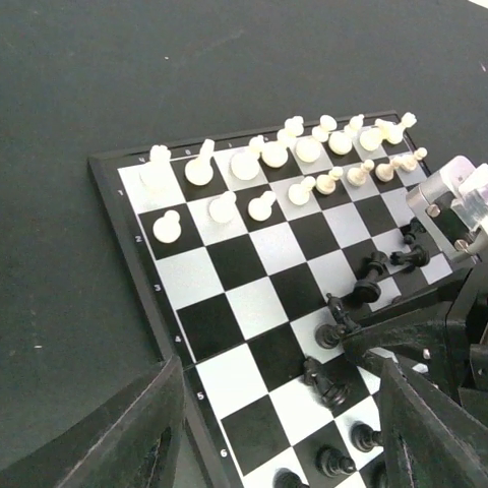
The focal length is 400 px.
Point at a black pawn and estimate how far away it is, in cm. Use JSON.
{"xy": [332, 463], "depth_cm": 22.2}
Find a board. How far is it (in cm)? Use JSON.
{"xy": [233, 294], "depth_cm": 24.4}
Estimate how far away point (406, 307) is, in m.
0.239
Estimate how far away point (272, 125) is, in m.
0.331
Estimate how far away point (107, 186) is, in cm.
24.0
